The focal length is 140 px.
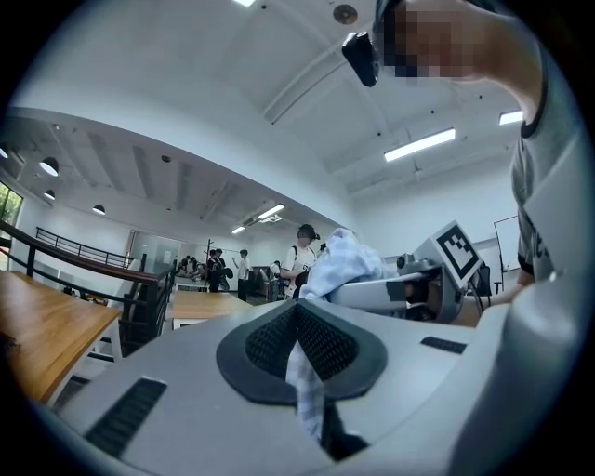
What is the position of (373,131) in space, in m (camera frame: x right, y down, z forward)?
(1.677, -2.271, 2.426)

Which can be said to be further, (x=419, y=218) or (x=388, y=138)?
(x=419, y=218)

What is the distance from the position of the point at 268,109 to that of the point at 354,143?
6.729ft

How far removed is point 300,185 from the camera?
101.55 inches

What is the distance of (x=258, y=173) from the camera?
1.94 metres

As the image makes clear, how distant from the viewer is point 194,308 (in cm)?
116.8

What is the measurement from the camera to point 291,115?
2.13 meters

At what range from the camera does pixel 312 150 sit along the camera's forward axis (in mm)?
3112

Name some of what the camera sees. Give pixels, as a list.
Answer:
- checked cloth (304,381)

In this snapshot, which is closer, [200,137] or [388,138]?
[200,137]

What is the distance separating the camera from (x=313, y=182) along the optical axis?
2.92 m

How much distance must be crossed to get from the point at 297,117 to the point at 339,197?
224.2 centimetres

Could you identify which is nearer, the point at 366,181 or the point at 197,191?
the point at 366,181

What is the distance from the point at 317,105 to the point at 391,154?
66.27 inches

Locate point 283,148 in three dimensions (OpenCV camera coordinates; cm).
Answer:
(-25.8, -167.0, 243.1)

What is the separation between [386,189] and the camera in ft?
12.16

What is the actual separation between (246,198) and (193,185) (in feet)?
6.92

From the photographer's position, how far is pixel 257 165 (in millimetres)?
1943
